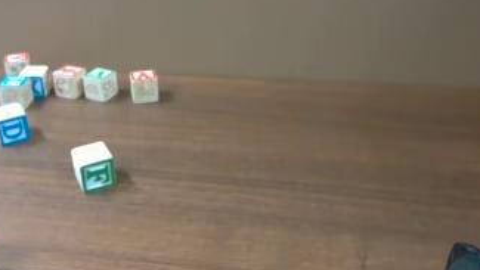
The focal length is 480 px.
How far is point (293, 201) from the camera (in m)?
0.405
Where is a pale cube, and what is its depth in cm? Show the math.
Location: (93, 165)
Edges: (88, 145), (100, 190)
Size in pixels = sqrt((100 - 88)^2 + (190 - 145)^2) = 47 px
True size: about 4.0 cm
Depth = focal length * true size / size in pixels = 480 * 4.0 / 47 = 40.9 cm
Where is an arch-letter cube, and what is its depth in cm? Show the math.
Location: (8, 115)
Edges: (5, 104), (16, 144)
Size in pixels = sqrt((16 - 5)^2 + (144 - 104)^2) = 41 px
True size: about 4.2 cm
Depth = focal length * true size / size in pixels = 480 * 4.2 / 41 = 49.2 cm
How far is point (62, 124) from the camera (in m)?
0.524
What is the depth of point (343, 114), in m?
0.544
